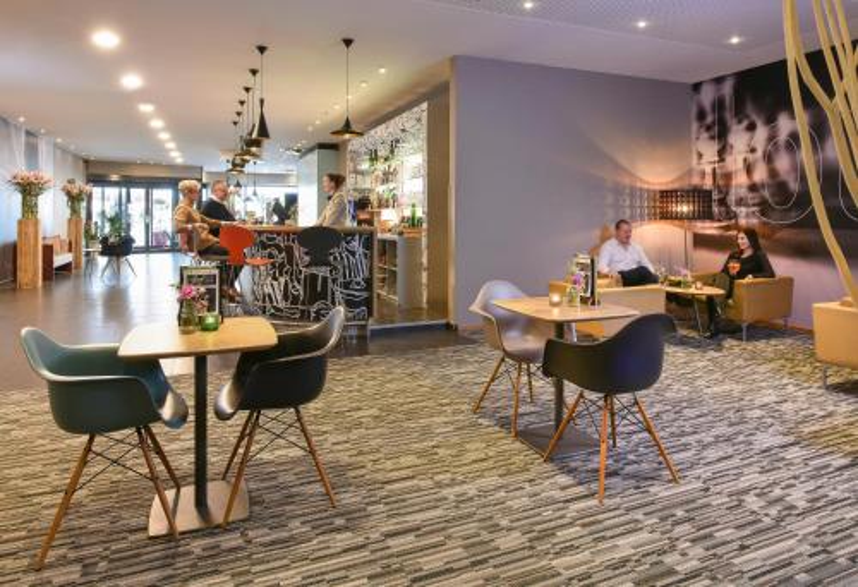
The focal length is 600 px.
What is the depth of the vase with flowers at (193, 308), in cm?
287.5
